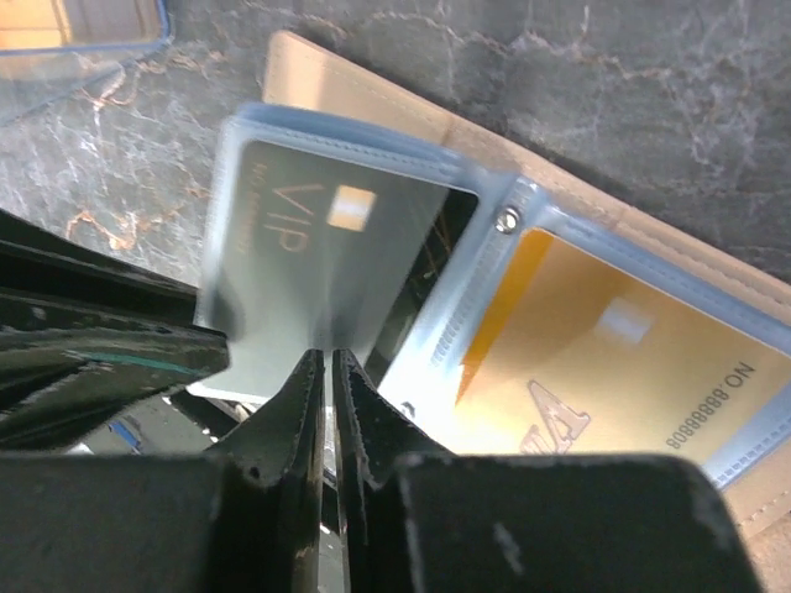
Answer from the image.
In the camera image, which way should you not move to go from the gold card located at column 603, row 358 toward the dark grey VIP card located at column 331, row 247, left or right?
(A) right
(B) left
Answer: A
Which of the gold card located at column 603, row 358 or the dark grey VIP card located at column 331, row 247 would a wiper moving downward from the image's top border reach sooner?
(A) the dark grey VIP card
(B) the gold card
Answer: A
Suppose the robot is aiming for the gold card located at column 603, row 358 but is positioned above the dark grey VIP card located at column 331, row 247 by mistake. To fix this, should it move right or left?
(A) left
(B) right
Answer: B
